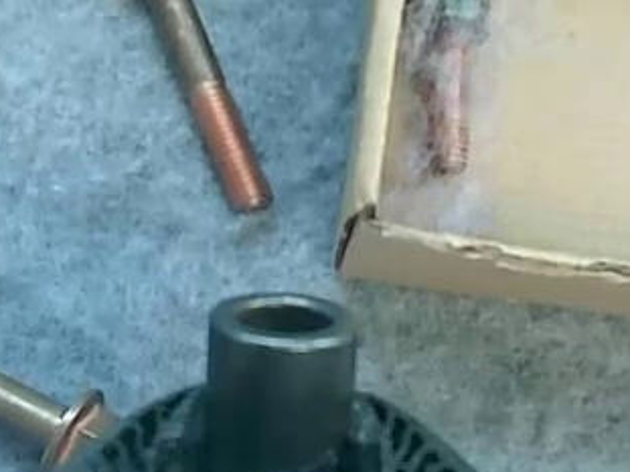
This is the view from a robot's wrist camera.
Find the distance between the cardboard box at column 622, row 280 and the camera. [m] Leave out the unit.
0.159
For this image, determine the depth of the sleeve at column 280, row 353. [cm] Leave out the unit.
11.0
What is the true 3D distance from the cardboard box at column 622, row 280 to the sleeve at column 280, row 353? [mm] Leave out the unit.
76
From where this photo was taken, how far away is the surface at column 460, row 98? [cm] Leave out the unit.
20.0
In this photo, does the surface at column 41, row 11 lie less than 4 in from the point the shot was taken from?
Nope.
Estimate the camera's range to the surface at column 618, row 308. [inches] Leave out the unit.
7.6
